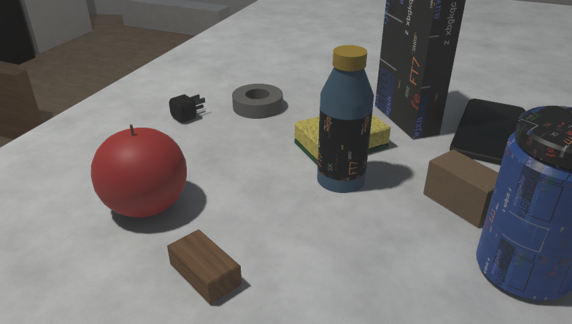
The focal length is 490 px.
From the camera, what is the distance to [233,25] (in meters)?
0.94

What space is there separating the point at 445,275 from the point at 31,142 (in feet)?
1.55

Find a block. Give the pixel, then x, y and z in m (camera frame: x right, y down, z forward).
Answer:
(205, 266), at (-0.061, 0.079, 0.370)

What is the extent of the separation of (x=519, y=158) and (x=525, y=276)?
91 mm

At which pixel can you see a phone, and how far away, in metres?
(485,129), 0.576 metres

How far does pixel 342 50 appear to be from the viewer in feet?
1.41

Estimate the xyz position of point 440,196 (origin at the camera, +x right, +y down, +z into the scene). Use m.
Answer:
(0.147, 0.032, 0.464)

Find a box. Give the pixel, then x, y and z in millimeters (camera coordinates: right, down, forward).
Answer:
[461, 185], at (158, 22, 440)

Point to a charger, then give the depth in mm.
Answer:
(185, 107), 595 mm

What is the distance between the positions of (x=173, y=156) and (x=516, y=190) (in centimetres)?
27.5

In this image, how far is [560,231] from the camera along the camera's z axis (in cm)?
32.8

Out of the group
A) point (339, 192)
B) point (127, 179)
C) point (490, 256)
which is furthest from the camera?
point (339, 192)

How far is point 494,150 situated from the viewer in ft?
1.76

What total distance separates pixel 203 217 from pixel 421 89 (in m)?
0.28

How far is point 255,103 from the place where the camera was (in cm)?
61.1

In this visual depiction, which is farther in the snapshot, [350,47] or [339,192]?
[339,192]

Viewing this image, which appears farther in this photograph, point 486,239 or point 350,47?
point 350,47

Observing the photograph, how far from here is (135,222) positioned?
0.45 m

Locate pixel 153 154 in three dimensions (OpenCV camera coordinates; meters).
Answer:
(-0.113, -0.006, 0.416)

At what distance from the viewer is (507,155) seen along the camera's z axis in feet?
1.12

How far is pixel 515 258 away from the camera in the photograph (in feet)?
1.16
